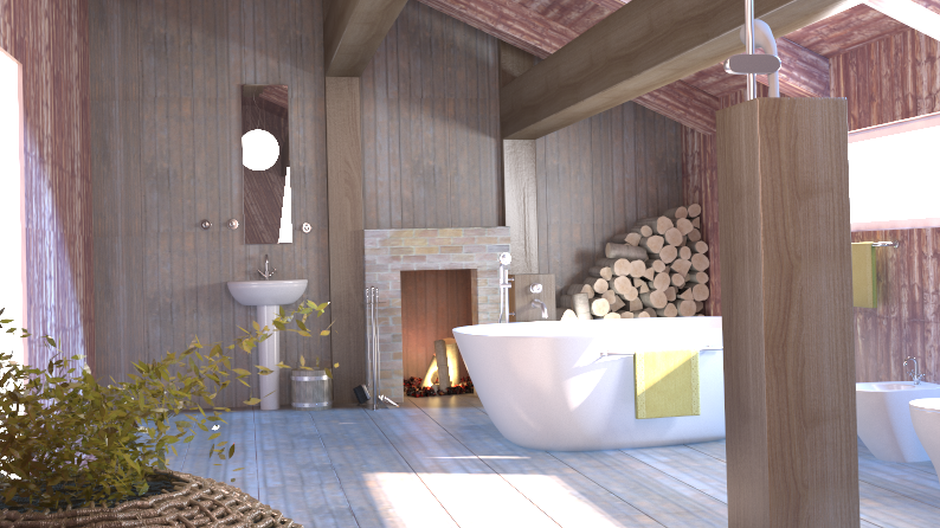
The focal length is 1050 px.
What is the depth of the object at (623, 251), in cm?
802.3
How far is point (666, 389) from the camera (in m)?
5.55
